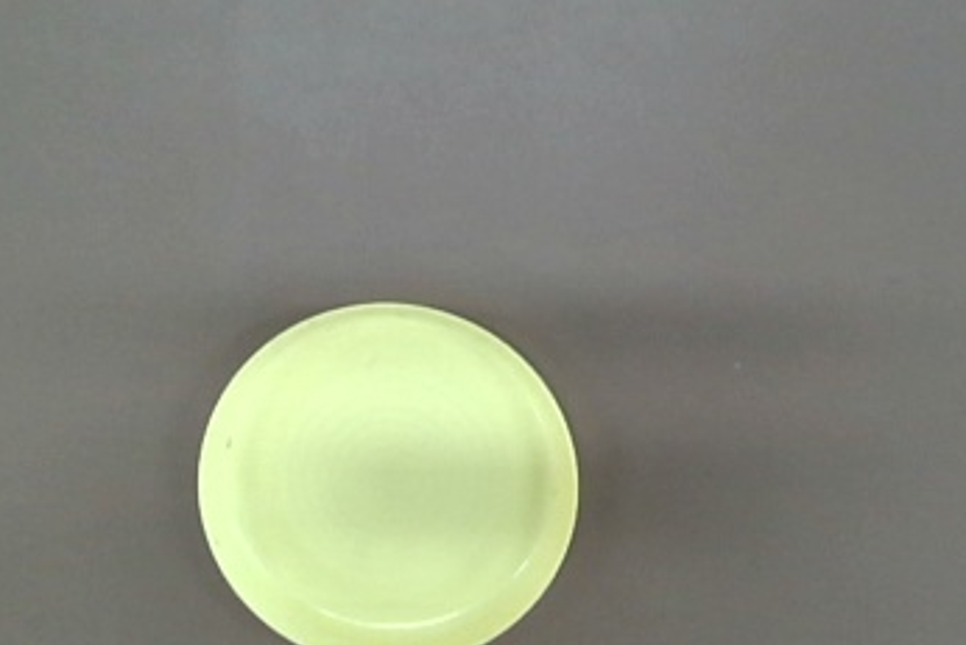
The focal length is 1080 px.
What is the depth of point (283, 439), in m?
0.54
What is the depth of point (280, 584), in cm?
54.4
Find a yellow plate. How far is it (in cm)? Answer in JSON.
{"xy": [389, 467], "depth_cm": 54.0}
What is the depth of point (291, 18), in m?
0.51
